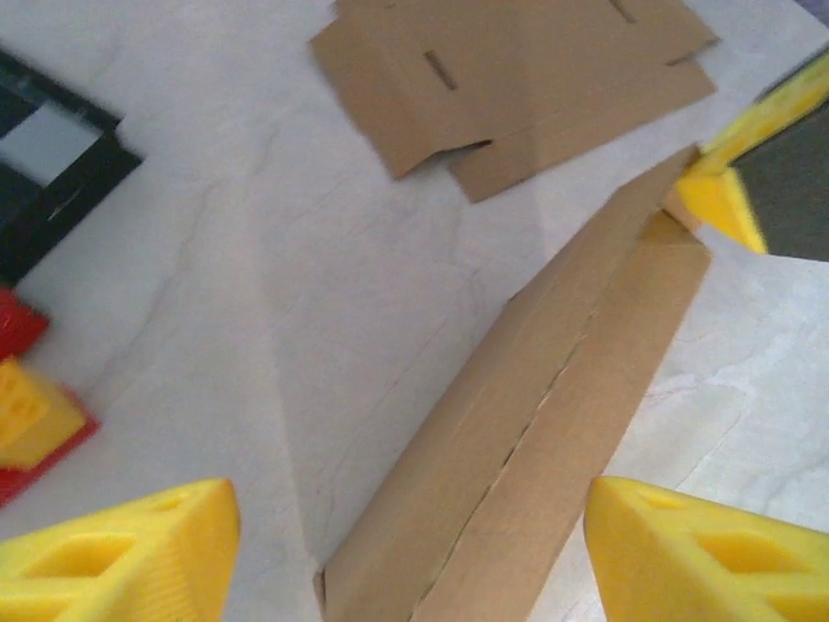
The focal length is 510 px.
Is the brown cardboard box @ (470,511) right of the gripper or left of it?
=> right
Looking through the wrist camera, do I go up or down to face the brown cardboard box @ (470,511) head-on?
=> down
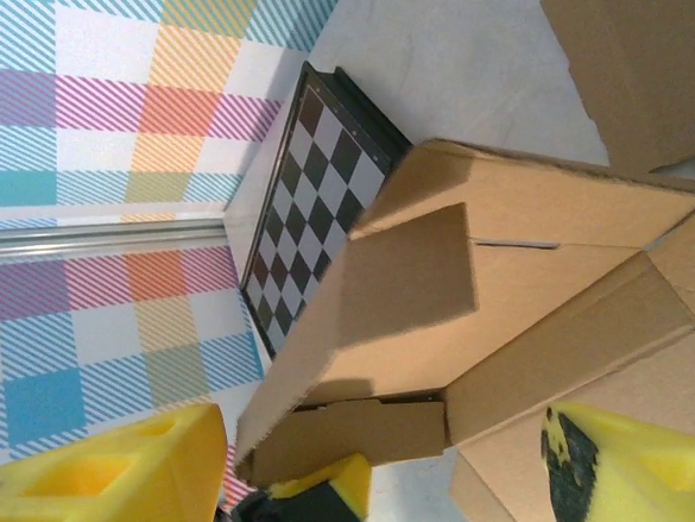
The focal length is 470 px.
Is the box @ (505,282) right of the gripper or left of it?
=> right
